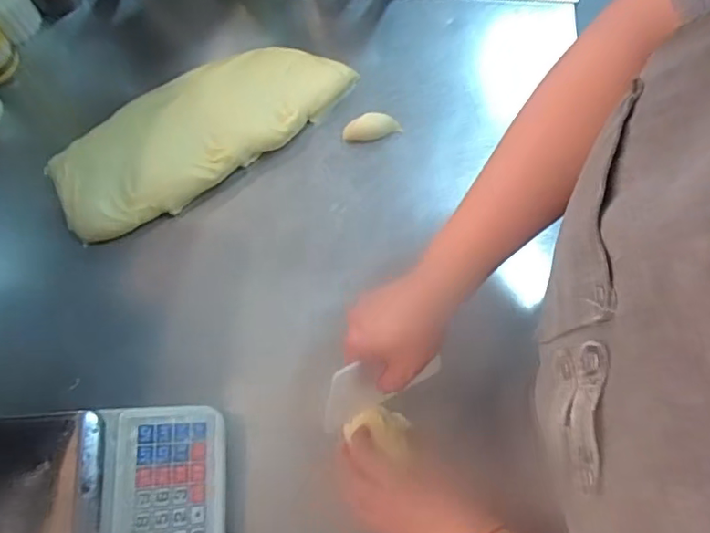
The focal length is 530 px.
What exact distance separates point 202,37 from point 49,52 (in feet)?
0.634

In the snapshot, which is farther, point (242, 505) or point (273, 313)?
point (273, 313)

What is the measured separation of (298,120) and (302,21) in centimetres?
16.8

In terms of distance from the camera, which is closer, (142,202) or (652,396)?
(652,396)

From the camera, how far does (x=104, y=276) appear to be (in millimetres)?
578

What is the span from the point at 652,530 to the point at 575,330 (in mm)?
97

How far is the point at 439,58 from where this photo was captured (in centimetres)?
69.6

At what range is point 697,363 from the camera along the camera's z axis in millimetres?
185

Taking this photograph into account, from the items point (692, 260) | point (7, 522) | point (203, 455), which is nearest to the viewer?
point (692, 260)

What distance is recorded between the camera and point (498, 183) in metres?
0.379

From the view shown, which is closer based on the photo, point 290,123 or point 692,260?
point 692,260

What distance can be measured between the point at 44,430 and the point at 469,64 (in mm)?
621

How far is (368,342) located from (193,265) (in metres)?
0.258

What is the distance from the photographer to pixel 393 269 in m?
0.617

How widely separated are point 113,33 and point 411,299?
58.9cm

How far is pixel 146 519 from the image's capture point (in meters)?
0.454

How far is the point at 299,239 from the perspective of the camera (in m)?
0.618

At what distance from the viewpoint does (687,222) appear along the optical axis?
18.3 centimetres

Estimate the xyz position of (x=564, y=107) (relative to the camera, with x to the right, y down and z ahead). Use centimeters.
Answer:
(13.7, -10.4, 34.8)

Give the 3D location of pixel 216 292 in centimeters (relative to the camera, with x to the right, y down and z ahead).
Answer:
(-15.5, 2.9, 59.7)

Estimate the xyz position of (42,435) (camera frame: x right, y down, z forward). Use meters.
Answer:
(-0.259, 0.140, 0.441)

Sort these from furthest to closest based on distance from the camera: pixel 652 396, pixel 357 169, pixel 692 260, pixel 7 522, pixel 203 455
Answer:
1. pixel 357 169
2. pixel 203 455
3. pixel 7 522
4. pixel 652 396
5. pixel 692 260

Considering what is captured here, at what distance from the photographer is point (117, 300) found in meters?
0.576
